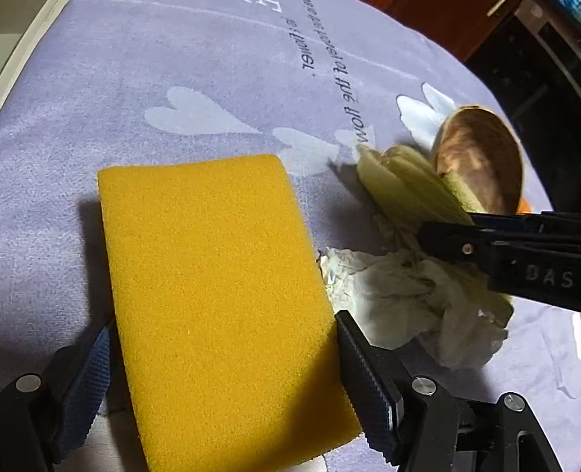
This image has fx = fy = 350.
Question: From the camera, how far is the crumpled tissue located at x=403, y=296? Use m. Just the number.
Answer: 0.174

Question: From the camera, how far is the purple tablecloth located at x=177, y=60? Use m. Just the number.
Answer: 0.182

Question: From the camera, how far is the yellow sponge located at x=217, y=313? Use m. Just the number.
Answer: 0.100

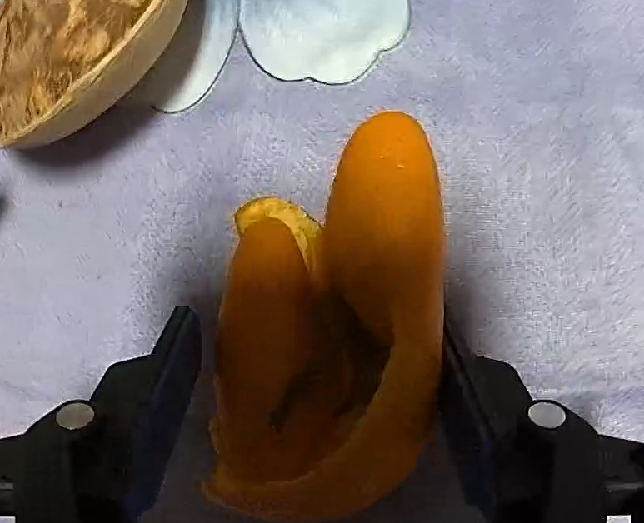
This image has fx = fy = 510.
Question: From the camera, how far is the bowl located at x=76, y=19? Use m. Just the number.
Answer: 0.160

Question: From the camera, how far is the spot at x=545, y=195? Use m. Just the number.
Answer: 0.123

Question: From the camera, how far is the spot at x=225, y=167? Use m. Just the number.
Answer: 0.142

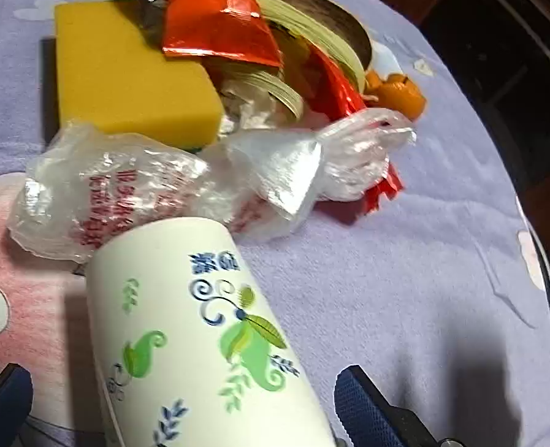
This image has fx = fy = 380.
Question: From the camera, how far is the lilac flowered tablecloth located at x=407, y=261? Use m. Just the number.
Answer: 0.229

Question: From the camera, how far is the paper cup located at x=198, y=376? Use m. Just the number.
Answer: 0.083

Question: From the camera, how far is the red foil wrapper located at x=211, y=3? Use m. Just the number.
Answer: 0.161

